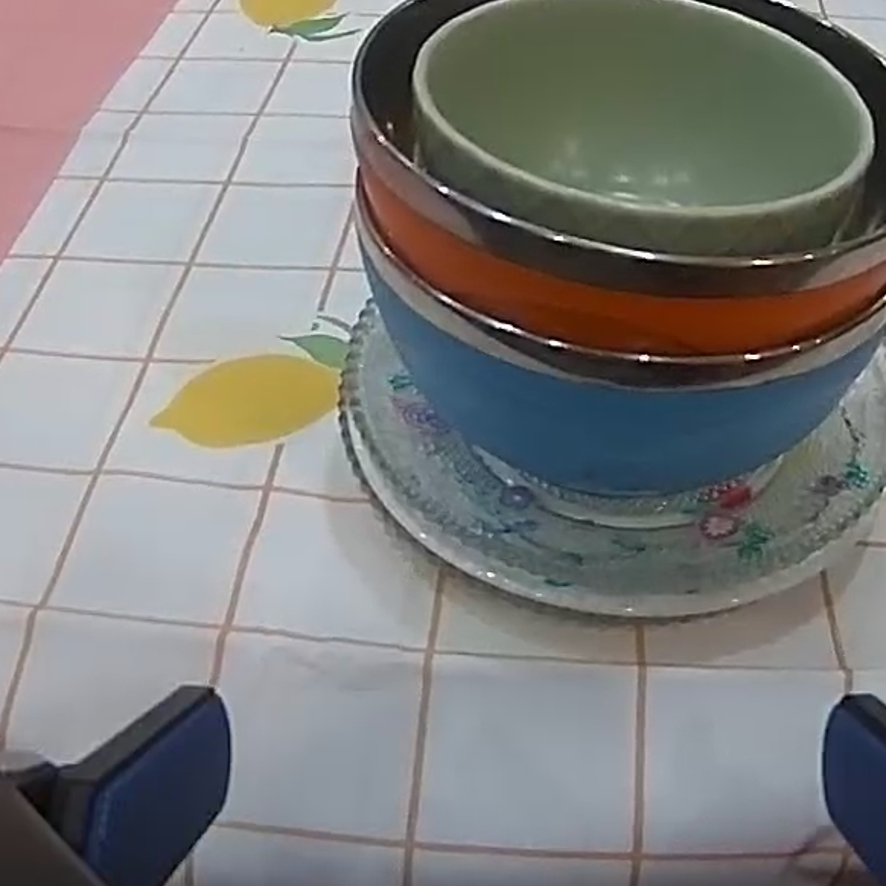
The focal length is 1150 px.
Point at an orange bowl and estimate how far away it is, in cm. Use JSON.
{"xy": [640, 312], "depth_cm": 20.5}
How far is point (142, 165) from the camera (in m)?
0.411
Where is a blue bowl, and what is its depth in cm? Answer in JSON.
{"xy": [591, 407], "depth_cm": 22.4}
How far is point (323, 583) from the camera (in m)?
0.281
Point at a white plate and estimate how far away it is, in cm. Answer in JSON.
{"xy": [626, 595], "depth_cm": 26.2}
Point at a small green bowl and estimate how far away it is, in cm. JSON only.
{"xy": [640, 143], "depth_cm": 24.7}
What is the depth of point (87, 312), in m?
0.353
